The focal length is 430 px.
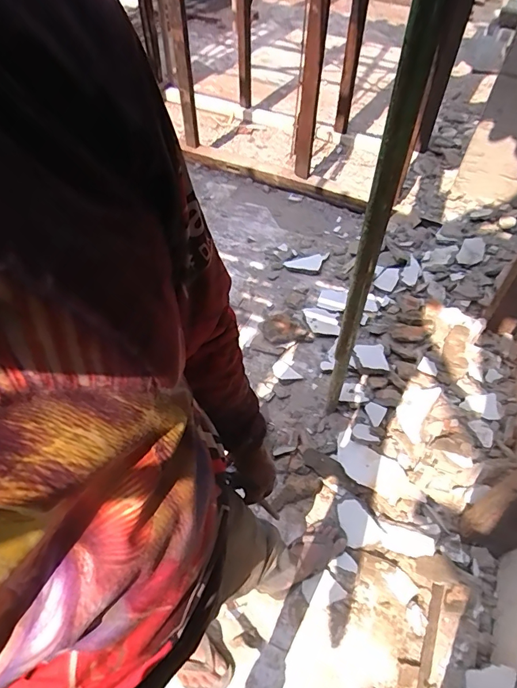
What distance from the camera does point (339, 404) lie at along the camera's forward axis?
1420mm

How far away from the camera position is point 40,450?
199 mm

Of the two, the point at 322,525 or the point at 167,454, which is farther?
the point at 322,525

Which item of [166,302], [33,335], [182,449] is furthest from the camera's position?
[182,449]

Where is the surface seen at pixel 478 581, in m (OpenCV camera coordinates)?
(0.569, 0.614, 1.067)

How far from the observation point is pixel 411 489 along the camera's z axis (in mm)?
1210

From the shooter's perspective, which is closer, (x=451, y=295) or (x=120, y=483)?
(x=120, y=483)

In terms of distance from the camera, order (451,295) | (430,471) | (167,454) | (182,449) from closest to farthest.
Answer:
(167,454)
(182,449)
(430,471)
(451,295)

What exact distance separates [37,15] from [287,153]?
246.4cm

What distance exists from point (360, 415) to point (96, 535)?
1.22 m

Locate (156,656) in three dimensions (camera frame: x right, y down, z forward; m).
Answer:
(-0.079, 0.245, 0.332)

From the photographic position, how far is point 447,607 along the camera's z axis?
1015mm

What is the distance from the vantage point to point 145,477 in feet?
0.87

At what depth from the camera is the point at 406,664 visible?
1.01 m

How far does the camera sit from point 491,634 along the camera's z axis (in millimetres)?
986

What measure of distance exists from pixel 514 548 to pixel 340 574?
0.45 m

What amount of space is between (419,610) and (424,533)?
7.33 inches

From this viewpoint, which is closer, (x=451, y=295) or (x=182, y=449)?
(x=182, y=449)

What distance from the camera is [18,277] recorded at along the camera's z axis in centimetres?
17.5

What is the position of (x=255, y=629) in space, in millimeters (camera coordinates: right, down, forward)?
(-7, 725, 1067)

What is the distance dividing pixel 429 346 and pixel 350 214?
909 mm

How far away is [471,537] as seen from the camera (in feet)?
3.57

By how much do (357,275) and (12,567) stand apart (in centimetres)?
65.5
